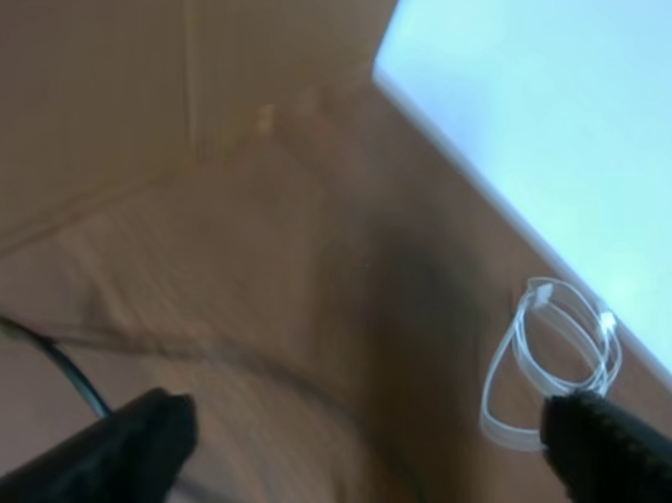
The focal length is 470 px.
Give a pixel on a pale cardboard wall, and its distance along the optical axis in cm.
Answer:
[51, 121], 30.0 cm

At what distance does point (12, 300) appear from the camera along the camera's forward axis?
1.148ft

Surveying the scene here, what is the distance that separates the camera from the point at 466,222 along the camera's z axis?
1.578 feet

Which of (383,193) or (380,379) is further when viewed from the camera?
(383,193)

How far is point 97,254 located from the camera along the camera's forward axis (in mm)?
379

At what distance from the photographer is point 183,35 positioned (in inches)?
12.19

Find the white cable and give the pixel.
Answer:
(550, 364)

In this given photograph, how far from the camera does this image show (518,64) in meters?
0.387

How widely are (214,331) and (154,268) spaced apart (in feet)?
0.228

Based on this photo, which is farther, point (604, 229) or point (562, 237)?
point (562, 237)

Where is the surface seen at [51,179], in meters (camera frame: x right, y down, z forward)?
(-0.197, -0.051, 0.341)

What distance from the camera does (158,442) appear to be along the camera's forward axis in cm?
9.1

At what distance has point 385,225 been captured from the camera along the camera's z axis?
1.491ft

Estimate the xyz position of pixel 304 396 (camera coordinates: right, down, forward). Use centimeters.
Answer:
(-2.4, 11.1, 36.4)

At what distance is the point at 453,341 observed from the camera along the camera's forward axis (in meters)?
0.415

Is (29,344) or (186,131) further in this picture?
(186,131)

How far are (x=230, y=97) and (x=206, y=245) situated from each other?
124 mm

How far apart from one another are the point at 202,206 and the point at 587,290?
376mm

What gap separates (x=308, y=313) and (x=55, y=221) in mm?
209
